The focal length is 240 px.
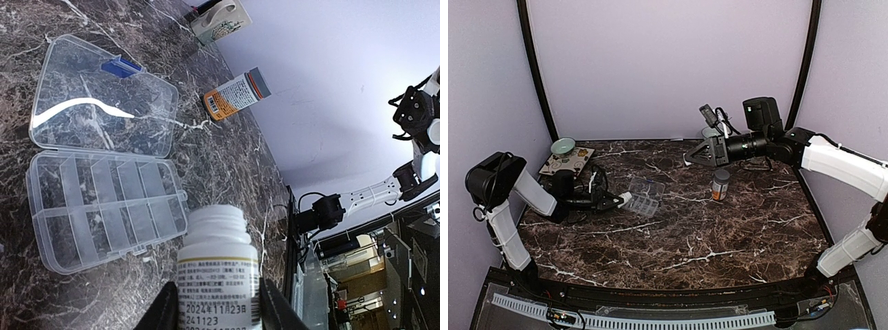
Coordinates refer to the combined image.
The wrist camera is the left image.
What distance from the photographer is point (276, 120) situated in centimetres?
79.7

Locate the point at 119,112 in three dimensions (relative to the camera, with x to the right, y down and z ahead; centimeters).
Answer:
(-8.5, -4.8, 19.5)

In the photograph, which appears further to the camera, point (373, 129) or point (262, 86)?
point (373, 129)

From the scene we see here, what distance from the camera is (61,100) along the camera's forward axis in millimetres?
140

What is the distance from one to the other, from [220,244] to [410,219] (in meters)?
1.08

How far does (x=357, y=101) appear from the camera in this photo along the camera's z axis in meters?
0.69

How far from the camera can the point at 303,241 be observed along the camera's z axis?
64.2 cm

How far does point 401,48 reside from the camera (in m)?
0.57

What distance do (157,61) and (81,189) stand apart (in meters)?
0.23

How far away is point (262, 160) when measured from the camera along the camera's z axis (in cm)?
60.3

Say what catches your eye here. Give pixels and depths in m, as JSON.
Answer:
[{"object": "mug", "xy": [220, 19], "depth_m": 0.488}, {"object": "orange-labelled bottle", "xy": [234, 92], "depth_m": 0.358}, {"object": "white plastic pill bottle", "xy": [218, 268], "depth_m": 0.077}]

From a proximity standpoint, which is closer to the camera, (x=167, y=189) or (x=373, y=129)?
(x=167, y=189)

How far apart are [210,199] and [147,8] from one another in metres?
0.33

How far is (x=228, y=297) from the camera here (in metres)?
0.07

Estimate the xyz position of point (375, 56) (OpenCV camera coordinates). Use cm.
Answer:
(55.0, -37.4, 61.8)

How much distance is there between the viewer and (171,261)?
0.18 meters

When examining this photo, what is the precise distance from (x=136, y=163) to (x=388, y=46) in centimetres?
88.0

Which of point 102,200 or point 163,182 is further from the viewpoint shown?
point 163,182
